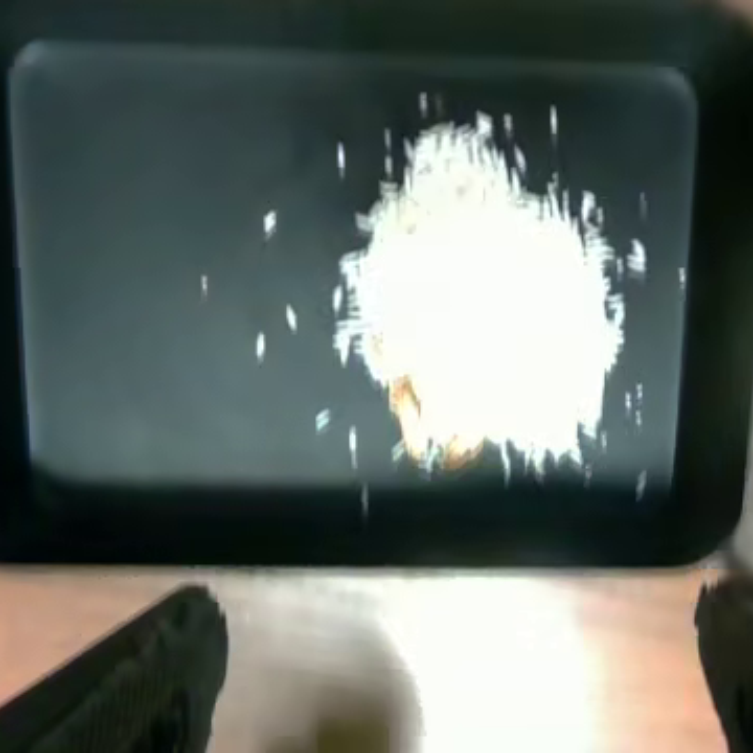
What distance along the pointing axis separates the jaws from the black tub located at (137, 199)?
roughly 17.6 centimeters
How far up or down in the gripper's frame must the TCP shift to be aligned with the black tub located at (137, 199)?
2.3 centimeters up
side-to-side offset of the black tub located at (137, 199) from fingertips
11.4 centimeters to the left
